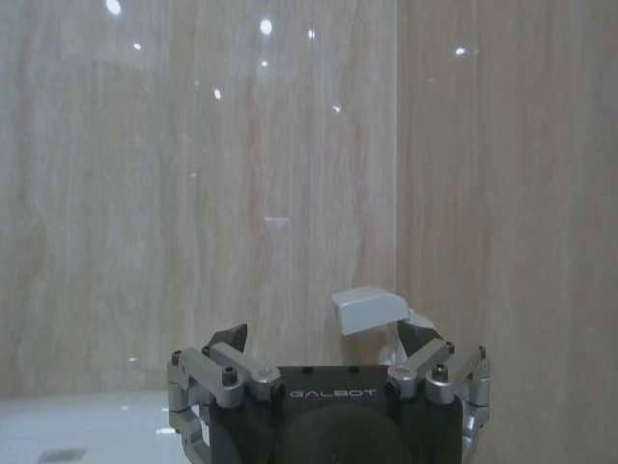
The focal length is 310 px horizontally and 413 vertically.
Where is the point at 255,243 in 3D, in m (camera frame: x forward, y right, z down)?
(0.536, -0.098, 0.000)

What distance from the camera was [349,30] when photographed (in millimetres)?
600

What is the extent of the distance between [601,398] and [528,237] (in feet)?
0.399

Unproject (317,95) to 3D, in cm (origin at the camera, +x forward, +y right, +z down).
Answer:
(57.8, 0.8, -20.6)

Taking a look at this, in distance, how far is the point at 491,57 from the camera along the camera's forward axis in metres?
0.381

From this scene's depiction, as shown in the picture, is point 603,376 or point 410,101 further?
point 410,101

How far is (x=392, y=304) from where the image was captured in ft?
1.564

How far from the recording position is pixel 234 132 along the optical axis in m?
0.552

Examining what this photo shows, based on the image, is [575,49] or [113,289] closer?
[575,49]

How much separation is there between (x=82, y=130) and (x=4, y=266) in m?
0.193

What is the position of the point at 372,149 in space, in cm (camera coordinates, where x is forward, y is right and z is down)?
(58.1, 11.0, -13.1)

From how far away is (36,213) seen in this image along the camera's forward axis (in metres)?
0.493

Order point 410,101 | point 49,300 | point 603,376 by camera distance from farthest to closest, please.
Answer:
1. point 410,101
2. point 49,300
3. point 603,376

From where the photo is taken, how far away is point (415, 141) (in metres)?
0.578

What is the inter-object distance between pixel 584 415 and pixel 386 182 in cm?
37.9

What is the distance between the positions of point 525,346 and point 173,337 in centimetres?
48.1

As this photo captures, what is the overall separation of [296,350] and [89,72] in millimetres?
502

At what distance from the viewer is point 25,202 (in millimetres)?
493

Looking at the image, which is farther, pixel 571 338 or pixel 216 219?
pixel 216 219

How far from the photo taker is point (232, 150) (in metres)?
0.548

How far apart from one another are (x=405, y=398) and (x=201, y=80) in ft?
1.841

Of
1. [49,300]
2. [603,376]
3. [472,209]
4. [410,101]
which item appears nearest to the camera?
[603,376]

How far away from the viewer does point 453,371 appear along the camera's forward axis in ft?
0.402
